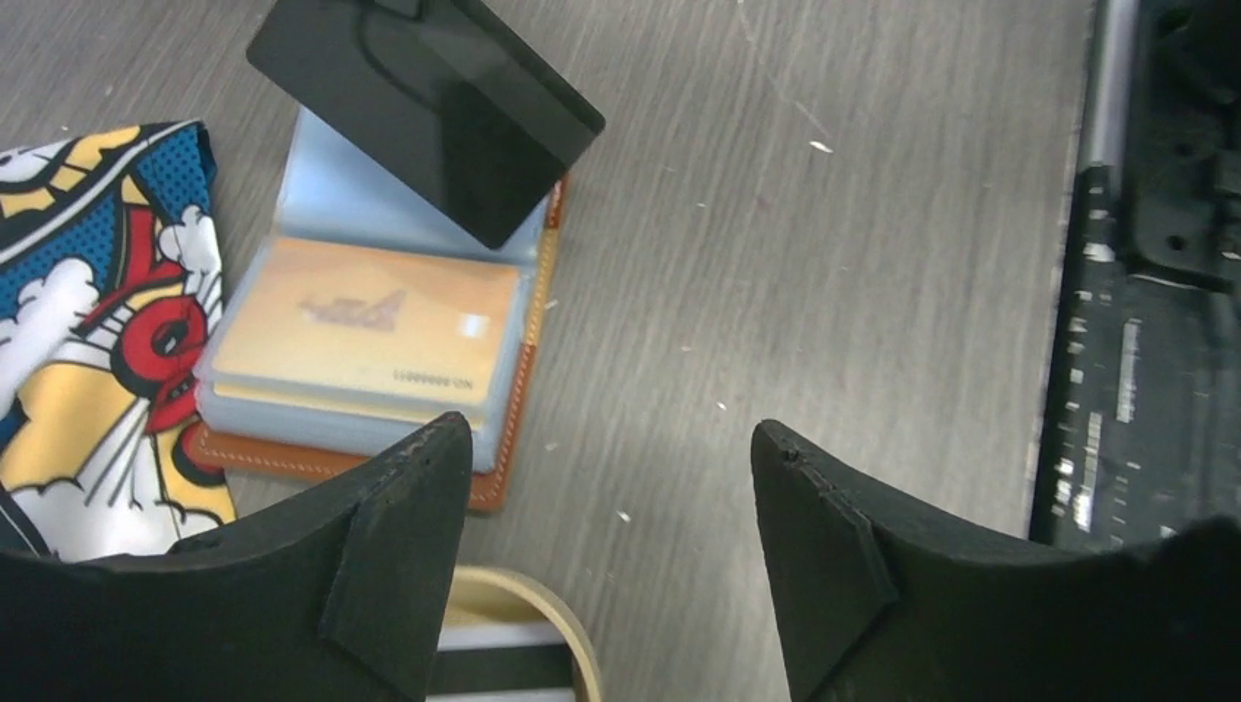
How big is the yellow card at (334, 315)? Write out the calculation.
True size ≈ 8.6 cm
Endpoints: (238, 302), (501, 338)
Apparent size = √((501 - 238)² + (338 - 302)²) = 265 px
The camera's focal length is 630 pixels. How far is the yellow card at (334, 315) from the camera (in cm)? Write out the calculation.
Distance from the camera = focal length × true size / apparent size = 630 × 8.6 / 265 = 20.4 cm
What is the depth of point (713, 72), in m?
0.254
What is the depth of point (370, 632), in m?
0.088
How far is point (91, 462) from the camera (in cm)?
19.7
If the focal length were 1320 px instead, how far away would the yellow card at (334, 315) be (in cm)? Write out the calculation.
Distance from the camera = focal length × true size / apparent size = 1320 × 8.6 / 265 = 42.8 cm
